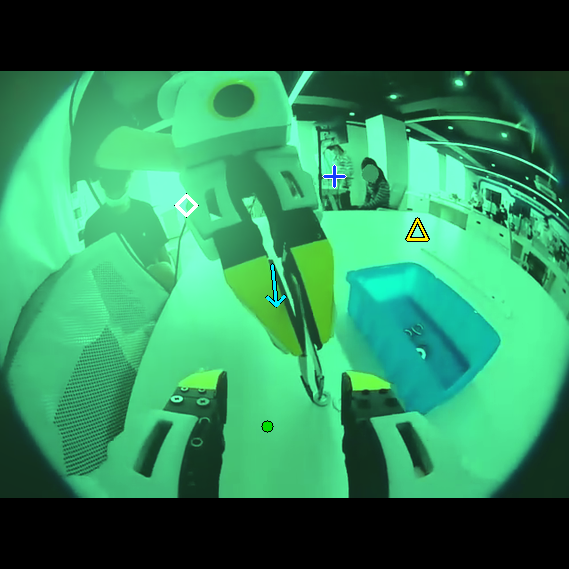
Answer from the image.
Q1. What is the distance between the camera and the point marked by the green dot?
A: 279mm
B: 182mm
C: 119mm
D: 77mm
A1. C

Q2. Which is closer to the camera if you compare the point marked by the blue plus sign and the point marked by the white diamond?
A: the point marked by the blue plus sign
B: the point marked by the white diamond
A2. B

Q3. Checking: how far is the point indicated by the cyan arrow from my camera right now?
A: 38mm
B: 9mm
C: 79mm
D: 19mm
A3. C

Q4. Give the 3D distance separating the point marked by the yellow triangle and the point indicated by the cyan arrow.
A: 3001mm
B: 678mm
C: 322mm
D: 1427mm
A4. B

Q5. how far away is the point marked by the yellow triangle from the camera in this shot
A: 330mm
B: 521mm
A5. B

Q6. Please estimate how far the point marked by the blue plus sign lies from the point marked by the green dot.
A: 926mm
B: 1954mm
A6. B

